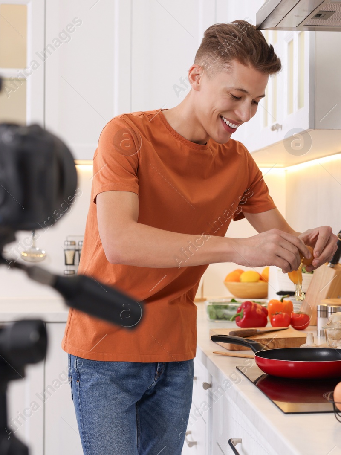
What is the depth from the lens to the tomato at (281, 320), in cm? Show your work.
Edge pixels: (269, 318), (290, 318)
Physical span across the line of sight ≈ 6.7 cm
Span in pixels = 290 - 269 = 21 px
Focal length ≈ 580 px
Depth = focal length * physical span / span in pixels = 580 * 6.7 / 21 = 185.0 cm
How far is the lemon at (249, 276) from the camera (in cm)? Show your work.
Edge pixels: (239, 276), (260, 276)
Physical span across the line of sight ≈ 9.6 cm
Span in pixels = 260 - 239 = 21 px
Depth = focal length * physical span / span in pixels = 580 * 9.6 / 21 = 265.1 cm
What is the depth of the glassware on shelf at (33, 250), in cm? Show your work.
Edge pixels: (33, 231), (33, 262)
Physical span across the line of sight ≈ 15.0 cm
Span in pixels = 262 - 231 = 31 px
Depth = focal length * physical span / span in pixels = 580 * 15.0 / 31 = 280.6 cm
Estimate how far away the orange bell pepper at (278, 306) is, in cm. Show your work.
Edge pixels: (267, 307), (293, 306)
Physical span across the line of sight ≈ 9.1 cm
Span in pixels = sqrt((293 - 267)^2 + (307 - 306)^2) = 26 px
Depth = focal length * physical span / span in pixels = 580 * 9.1 / 26 = 203.0 cm
